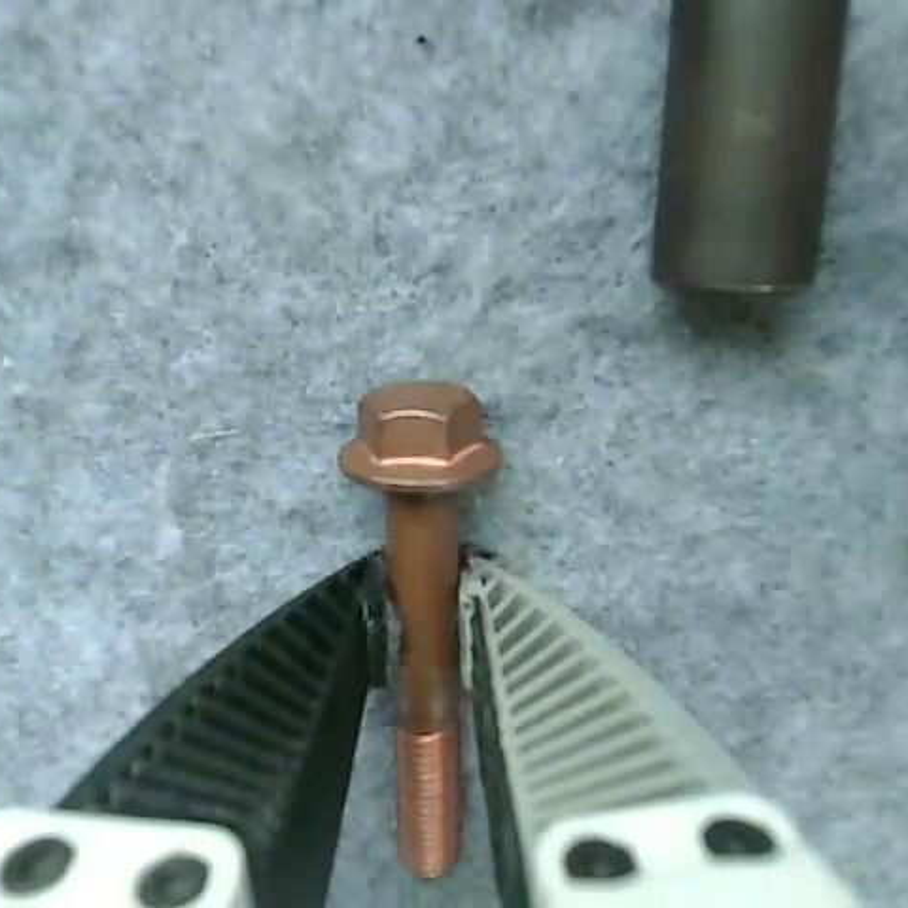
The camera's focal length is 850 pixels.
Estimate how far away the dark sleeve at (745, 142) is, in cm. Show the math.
Actual size ≈ 1.7 cm
Edge pixels: (660, 136), (832, 150)
Size in pixels = √((832 - 660)² + (150 - 136)²) = 173 px
Depth = focal length × actual size / size in pixels = 850 × 1.7 / 173 = 8.4 cm
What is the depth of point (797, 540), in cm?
10.7
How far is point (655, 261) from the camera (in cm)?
9.6
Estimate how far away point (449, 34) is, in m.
0.096
